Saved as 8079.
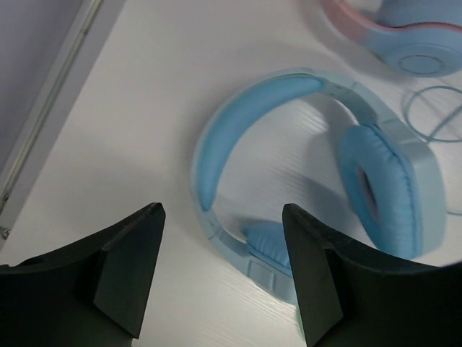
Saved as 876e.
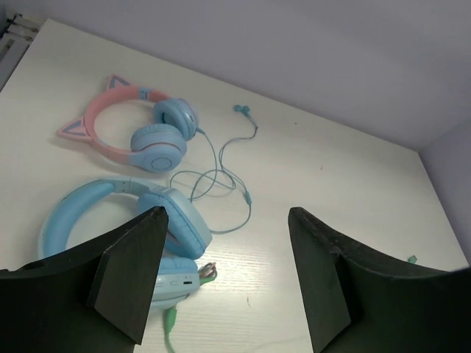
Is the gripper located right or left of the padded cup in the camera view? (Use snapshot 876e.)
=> right
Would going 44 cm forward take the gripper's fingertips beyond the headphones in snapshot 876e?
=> Yes.
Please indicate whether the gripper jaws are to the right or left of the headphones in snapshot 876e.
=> right
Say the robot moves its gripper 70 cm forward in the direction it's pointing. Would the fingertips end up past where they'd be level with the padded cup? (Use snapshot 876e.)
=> Yes.
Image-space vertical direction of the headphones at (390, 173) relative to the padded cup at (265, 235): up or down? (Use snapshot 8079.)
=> up
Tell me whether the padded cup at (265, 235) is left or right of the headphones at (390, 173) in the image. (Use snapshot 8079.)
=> left
